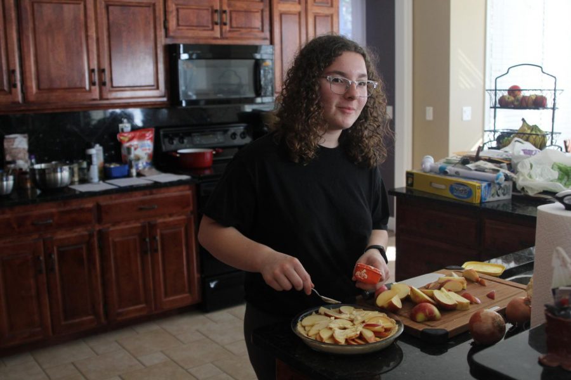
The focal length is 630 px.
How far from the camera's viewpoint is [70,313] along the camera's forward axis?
353 centimetres

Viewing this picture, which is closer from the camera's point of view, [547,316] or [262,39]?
[547,316]

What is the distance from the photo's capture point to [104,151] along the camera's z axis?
414 centimetres

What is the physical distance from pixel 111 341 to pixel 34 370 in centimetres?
47

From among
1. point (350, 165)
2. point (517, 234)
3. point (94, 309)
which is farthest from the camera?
point (94, 309)

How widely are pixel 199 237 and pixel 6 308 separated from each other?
2.08 meters

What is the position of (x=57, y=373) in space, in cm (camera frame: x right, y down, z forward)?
(-117, 95, 323)

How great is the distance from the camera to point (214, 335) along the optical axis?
3650 millimetres

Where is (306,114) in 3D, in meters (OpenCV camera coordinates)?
(0.06, -0.20, 1.64)

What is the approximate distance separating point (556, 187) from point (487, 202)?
309mm

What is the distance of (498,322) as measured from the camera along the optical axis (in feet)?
4.30

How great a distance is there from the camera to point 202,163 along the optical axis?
163 inches

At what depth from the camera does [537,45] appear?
5.04 metres

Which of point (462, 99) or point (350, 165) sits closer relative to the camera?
point (350, 165)

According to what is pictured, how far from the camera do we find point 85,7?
361 cm

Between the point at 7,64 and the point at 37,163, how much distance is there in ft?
2.35

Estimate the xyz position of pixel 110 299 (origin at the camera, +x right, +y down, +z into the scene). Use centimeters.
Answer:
(-101, 63, 364)

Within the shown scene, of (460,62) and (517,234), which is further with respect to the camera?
(460,62)

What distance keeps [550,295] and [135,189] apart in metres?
2.77

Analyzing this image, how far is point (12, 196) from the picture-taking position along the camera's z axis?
339cm

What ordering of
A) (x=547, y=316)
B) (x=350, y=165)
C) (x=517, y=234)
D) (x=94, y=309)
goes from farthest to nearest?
1. (x=94, y=309)
2. (x=517, y=234)
3. (x=350, y=165)
4. (x=547, y=316)

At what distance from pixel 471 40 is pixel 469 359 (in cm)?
435

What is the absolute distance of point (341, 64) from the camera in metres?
1.64
